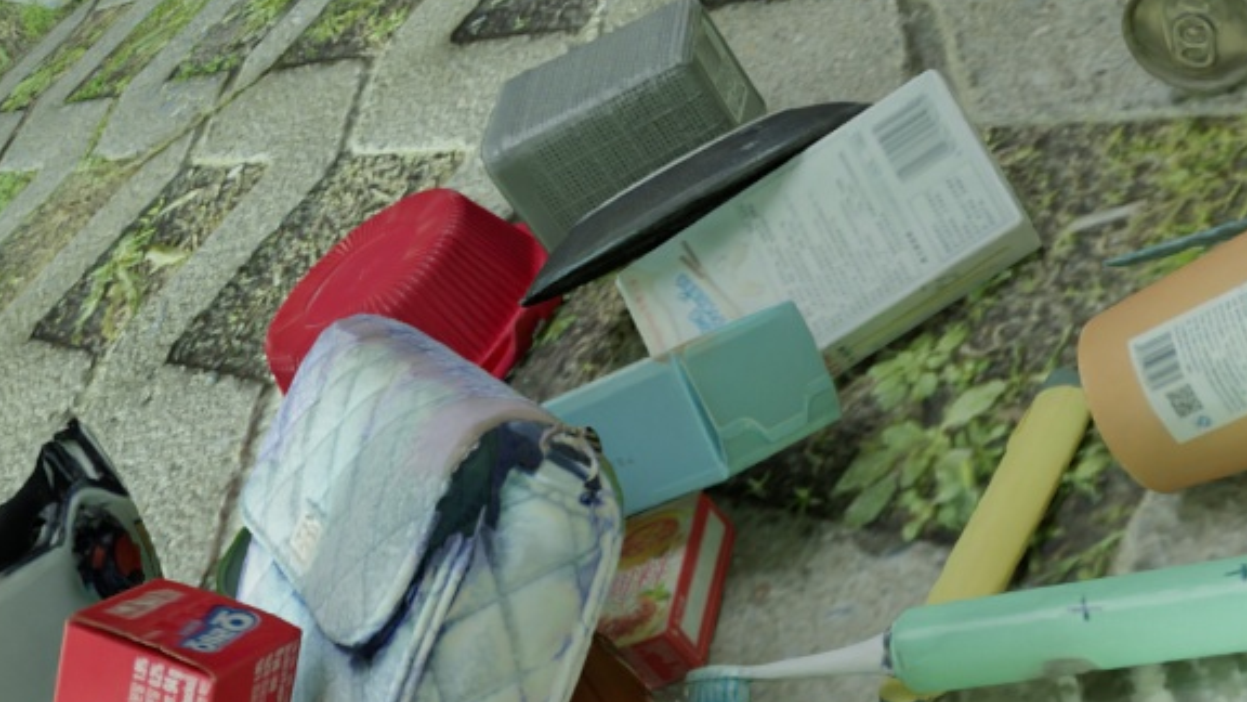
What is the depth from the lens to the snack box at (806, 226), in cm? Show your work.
Edges: (651, 354), (982, 141)
Actual span across the line of sight ≈ 15.7 cm
Span in pixels = √((982 − 651)² + (354 − 141)²) = 394 px
Focal length ≈ 1990 px
Depth = focal length × actual span ÷ span in pixels = 1990 × 15.7 ÷ 394 = 79.3 cm
